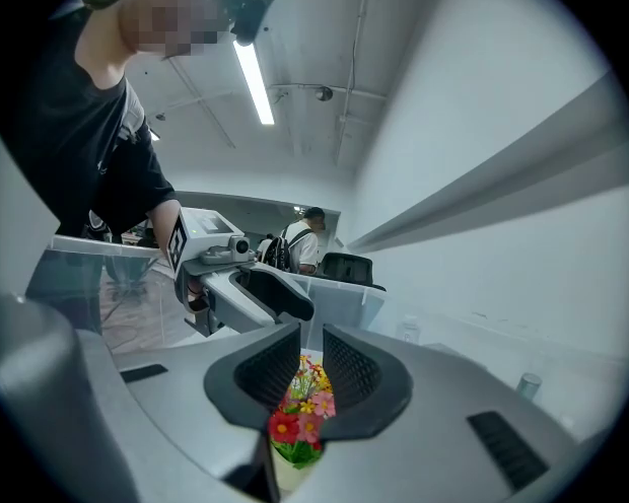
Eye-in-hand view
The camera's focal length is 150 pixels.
The camera is separated from point <379, 238> by 160 cm.
Point <208, 305> lies at roughly 16 cm from the camera.
The distance from the camera to point <241, 187> is 295 cm.
Out of point <368, 193> and point <209, 126>, the one further from the camera is point <209, 126>.
